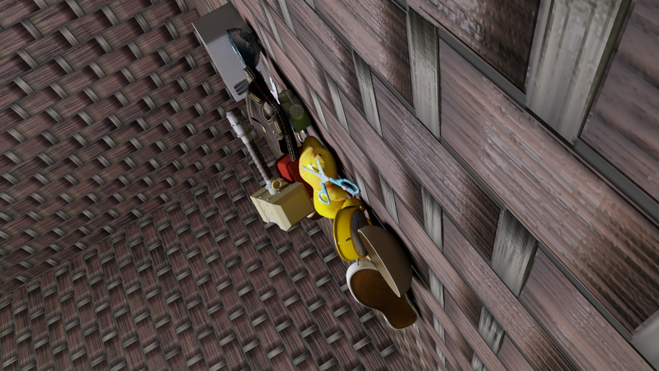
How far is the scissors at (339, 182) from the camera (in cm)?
101.3
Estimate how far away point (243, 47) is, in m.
1.142
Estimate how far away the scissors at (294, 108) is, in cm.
118.3
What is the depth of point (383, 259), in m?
0.898
